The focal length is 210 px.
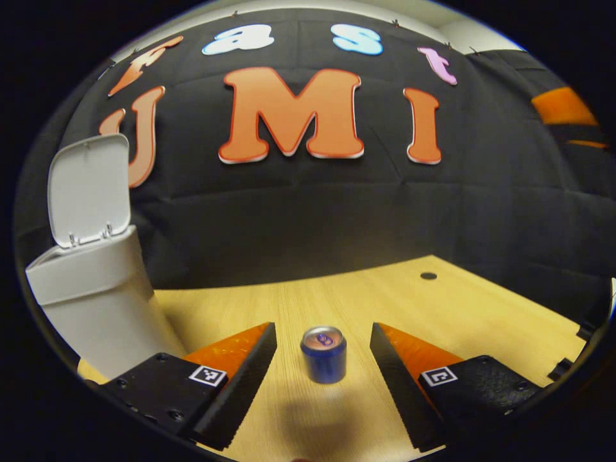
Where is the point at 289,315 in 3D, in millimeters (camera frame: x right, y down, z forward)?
(-49, 236, 467)

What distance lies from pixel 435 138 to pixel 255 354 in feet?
2.590

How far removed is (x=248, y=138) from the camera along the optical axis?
0.477 metres

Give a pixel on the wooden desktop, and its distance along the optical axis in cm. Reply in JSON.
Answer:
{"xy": [476, 314], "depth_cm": 33.3}

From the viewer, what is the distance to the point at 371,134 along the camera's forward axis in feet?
1.685

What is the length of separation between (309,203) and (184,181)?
0.368 m

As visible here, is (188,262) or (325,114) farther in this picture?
(188,262)

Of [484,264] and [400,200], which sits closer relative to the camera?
[400,200]

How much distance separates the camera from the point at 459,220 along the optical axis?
2.250 ft

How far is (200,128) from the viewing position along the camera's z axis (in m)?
0.450

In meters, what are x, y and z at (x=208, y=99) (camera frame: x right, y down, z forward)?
(-0.296, -0.430, 0.424)

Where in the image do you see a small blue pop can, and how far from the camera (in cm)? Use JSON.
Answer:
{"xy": [323, 355], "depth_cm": 21.6}

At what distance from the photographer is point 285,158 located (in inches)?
20.30

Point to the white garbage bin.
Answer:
[98,301]

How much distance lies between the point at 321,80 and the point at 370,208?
47.0 centimetres

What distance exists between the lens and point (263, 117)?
459 millimetres

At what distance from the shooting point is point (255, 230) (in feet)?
1.860

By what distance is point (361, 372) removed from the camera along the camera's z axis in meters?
0.265

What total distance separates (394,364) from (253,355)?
0.079 m

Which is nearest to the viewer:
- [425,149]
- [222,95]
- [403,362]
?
[403,362]
